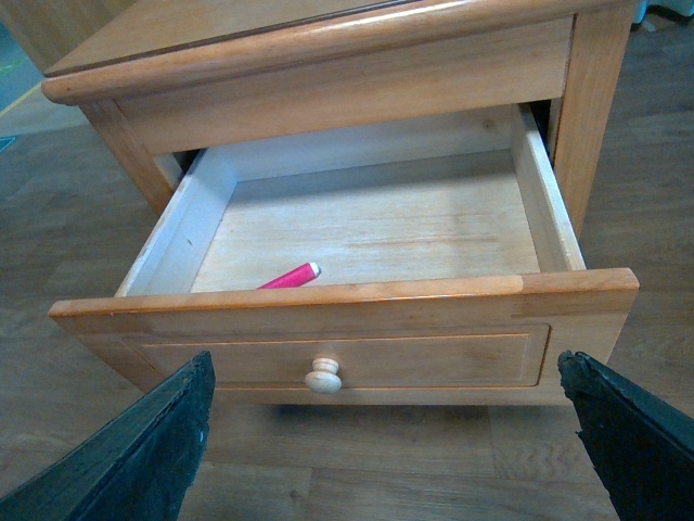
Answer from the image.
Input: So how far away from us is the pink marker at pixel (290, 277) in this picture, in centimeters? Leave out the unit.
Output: 40.5
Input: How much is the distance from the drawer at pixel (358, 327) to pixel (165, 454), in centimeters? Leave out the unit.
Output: 19.4
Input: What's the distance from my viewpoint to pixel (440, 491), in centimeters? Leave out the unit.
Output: 53.6
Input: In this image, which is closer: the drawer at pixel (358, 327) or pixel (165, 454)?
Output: pixel (165, 454)
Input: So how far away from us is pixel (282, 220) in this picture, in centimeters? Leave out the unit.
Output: 48.2
